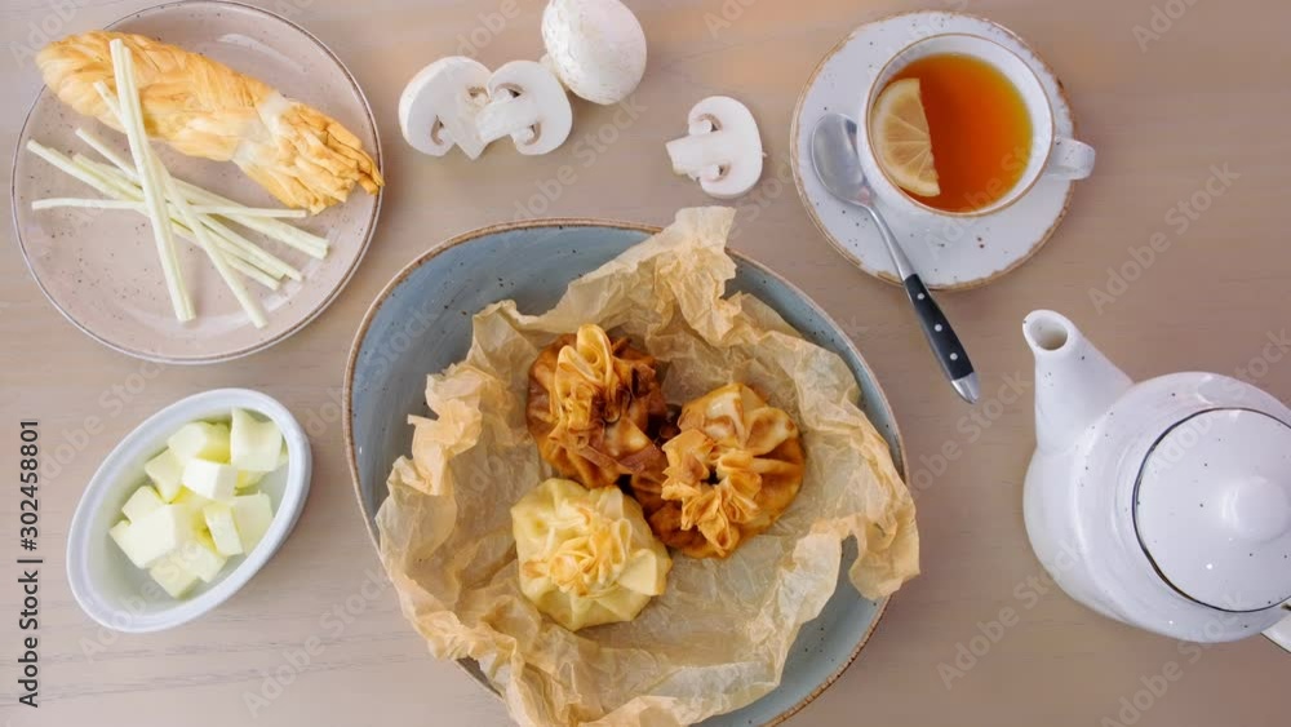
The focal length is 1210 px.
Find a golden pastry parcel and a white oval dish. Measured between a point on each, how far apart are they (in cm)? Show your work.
Golden pastry parcel: at (217, 116), depth ≈ 63.6 cm
White oval dish: at (124, 474), depth ≈ 62.7 cm
Offset across the image ≈ 19.3 cm
Depth offset = 63.6 - 62.7 = 0.9 cm
Straight-line distance = √(offset across the image² + depth offset²) = √(19.3² + 0.9²) = 19.3 cm
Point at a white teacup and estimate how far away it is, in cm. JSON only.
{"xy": [1034, 101], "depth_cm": 59.7}
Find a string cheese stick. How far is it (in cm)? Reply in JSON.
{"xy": [150, 181], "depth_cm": 63.1}
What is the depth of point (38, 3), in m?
0.671
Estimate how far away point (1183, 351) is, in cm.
64.6
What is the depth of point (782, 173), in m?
0.650
